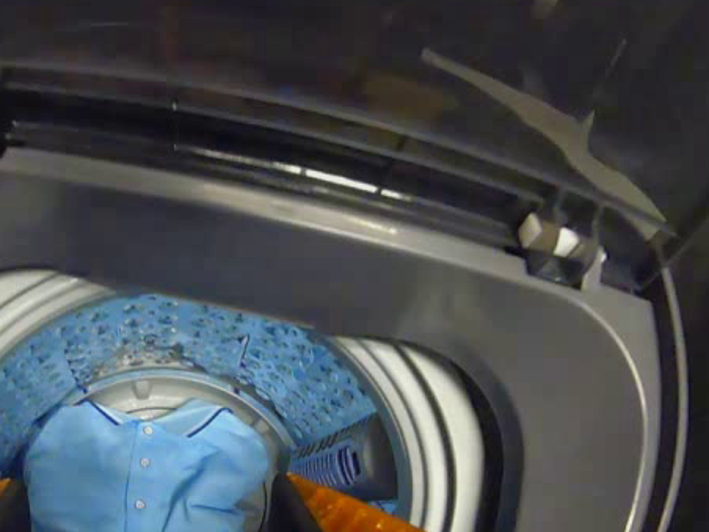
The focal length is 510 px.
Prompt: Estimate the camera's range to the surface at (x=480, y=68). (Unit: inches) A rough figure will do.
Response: 7 inches

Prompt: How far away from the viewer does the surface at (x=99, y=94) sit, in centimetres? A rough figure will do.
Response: 16 centimetres

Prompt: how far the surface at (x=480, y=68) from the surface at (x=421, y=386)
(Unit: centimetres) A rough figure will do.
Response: 17 centimetres

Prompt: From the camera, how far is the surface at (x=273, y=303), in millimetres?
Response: 220 millimetres

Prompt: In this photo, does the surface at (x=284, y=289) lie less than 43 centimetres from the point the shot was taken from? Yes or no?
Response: yes

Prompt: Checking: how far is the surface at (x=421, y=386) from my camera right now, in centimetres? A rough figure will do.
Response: 24 centimetres

